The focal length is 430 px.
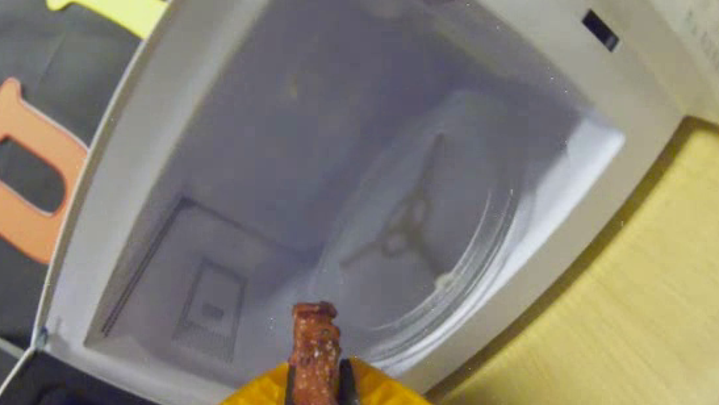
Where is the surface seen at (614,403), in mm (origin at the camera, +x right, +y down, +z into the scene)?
(138, 116, 165)

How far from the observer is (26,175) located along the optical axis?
1.911 feet

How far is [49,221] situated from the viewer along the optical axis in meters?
0.616

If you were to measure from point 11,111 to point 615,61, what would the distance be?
0.835m

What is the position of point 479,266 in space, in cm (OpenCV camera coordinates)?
(7.1, 4.2, 23.9)

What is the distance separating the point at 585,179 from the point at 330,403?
17.7 centimetres

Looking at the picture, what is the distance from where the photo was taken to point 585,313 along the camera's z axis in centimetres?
21.6

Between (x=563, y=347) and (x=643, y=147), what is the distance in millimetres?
134

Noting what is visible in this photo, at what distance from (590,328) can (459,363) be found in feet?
0.291

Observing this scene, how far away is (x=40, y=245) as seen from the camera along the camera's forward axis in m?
0.627

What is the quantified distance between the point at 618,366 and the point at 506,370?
0.247 ft

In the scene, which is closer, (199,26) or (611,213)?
(199,26)

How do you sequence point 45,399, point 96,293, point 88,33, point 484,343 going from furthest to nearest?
1. point 88,33
2. point 484,343
3. point 96,293
4. point 45,399

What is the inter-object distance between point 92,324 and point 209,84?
151 mm

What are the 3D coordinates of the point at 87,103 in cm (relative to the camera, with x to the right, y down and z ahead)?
(-43.7, -18.6, 56.1)

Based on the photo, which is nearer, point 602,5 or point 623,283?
point 602,5

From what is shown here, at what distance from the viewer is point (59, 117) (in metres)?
0.560

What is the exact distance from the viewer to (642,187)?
22.0 centimetres

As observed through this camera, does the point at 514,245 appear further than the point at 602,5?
Yes

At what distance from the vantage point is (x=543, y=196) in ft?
0.725

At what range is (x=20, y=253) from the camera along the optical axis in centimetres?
62.7

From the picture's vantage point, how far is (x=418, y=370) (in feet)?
0.795

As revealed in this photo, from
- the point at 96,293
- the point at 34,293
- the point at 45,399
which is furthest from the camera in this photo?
the point at 34,293
